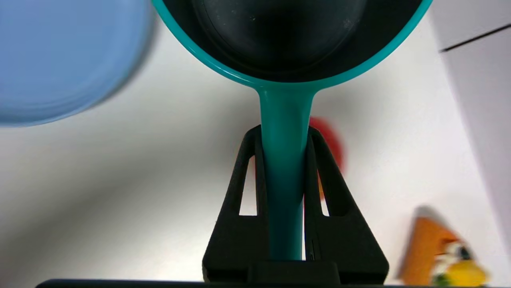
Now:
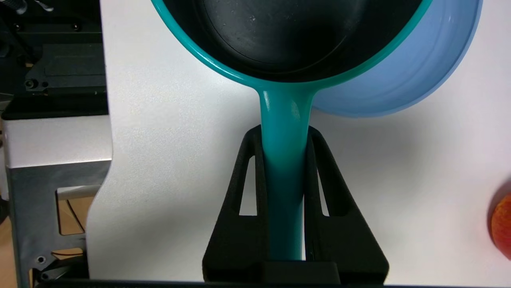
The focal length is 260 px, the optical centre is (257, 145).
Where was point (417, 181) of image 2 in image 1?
[186, 149]
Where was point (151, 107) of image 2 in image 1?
out of view
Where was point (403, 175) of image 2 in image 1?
[169, 148]
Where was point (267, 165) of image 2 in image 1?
on the gripper
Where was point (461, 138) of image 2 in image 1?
[218, 96]
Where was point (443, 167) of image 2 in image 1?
[209, 128]
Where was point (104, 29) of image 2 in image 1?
out of view
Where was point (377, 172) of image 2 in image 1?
[141, 154]
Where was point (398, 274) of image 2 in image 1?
[197, 237]
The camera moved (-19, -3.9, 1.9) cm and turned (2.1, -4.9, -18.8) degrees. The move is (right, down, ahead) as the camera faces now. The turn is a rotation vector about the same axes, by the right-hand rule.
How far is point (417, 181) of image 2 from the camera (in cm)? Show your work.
In image 1: (186, 149)
Lens distortion: small
Corrected for the turn = (186, 149) rotated by (-2.1, 4.9, 18.8) degrees = (210, 139)
Shift in x = 210 − 417 = -207 px
Pixels from centre = 210 − 257 = -47 px
Depth = (focal length × move right − pixels from centre × move ahead) ÷ shift = (260 × (-19) − (-47) × 1.9) ÷ (-207) = (-4940 − (-89.3)) ÷ (-207) = -4850.7 ÷ (-207) = 23.4 cm
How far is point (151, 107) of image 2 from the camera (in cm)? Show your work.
In image 1: out of view, so can't triangulate
Estimated depth ≈ 19.9 cm
